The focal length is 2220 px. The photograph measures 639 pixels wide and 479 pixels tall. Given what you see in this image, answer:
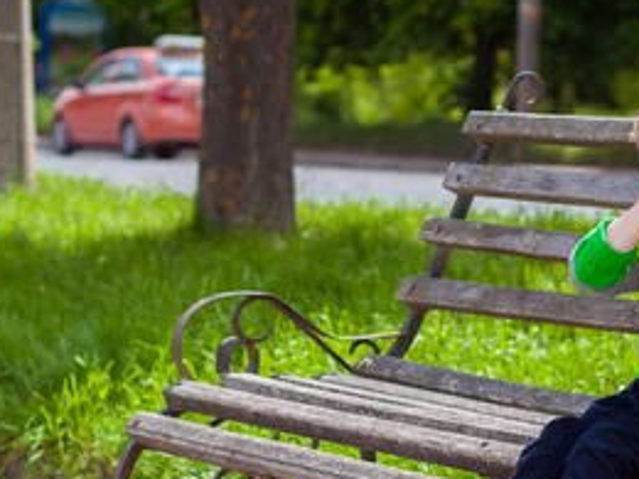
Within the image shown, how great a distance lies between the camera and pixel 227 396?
4870mm

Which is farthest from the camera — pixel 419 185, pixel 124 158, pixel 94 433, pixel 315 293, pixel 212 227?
pixel 124 158

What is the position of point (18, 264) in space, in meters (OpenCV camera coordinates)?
(-1.29, 0.11, 9.57)

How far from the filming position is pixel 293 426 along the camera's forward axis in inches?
180

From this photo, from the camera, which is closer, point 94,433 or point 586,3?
point 94,433

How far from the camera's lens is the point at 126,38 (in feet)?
146

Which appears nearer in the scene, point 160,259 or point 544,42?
point 160,259

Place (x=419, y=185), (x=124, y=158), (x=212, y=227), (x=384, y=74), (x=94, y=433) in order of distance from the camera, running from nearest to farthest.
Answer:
(x=94, y=433) < (x=212, y=227) < (x=419, y=185) < (x=124, y=158) < (x=384, y=74)

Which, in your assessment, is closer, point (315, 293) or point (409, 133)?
point (315, 293)

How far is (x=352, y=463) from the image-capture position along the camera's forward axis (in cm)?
431

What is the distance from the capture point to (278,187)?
10.3m

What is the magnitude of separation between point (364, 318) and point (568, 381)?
4.47 feet

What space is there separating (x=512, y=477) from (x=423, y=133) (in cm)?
2573

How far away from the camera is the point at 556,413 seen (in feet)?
15.8

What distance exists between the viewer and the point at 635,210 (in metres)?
3.89

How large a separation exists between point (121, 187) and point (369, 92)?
33137mm

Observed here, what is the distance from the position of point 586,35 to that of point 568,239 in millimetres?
26939

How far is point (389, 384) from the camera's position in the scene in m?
5.33

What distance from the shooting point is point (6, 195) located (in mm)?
13064

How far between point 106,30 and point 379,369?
36.1m

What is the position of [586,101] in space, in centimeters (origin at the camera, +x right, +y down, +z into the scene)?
(468, -242, 3880)

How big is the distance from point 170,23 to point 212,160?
28041 millimetres

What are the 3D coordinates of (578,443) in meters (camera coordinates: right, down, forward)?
(0.45, 0.35, 3.80)
